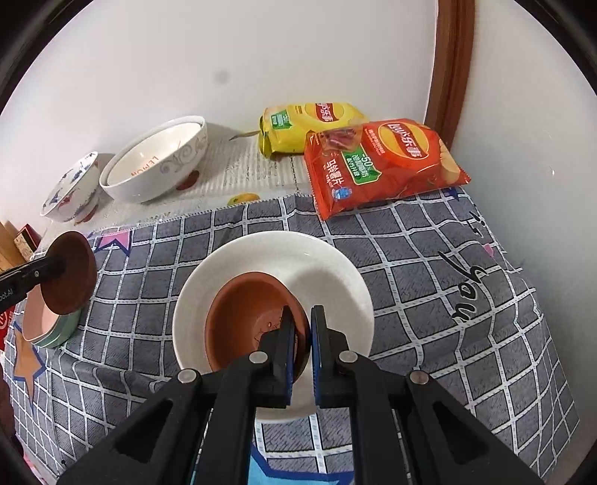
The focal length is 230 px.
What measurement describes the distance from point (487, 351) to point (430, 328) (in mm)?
69

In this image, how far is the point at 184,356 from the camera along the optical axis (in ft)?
0.375

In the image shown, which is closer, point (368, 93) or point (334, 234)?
point (334, 234)

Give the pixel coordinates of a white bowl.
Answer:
(321,269)

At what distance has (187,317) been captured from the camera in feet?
0.430

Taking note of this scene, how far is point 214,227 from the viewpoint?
0.235 metres

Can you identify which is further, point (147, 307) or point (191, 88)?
point (191, 88)

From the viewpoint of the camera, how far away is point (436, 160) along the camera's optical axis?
0.215 meters

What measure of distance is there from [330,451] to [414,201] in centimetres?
26.7

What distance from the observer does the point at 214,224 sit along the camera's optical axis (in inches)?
9.36

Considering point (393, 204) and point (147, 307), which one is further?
point (393, 204)

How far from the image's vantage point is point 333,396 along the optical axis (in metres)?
0.062

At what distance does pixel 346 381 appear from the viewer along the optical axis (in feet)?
0.223

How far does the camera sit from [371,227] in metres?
0.234

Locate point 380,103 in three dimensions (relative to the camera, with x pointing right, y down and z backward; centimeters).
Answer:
(15.5, -30.2, -37.0)

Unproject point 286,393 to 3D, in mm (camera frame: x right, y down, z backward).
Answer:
(-5, 44, -63)

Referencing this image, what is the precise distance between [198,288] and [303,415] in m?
0.103

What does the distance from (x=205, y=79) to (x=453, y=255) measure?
45.3 centimetres
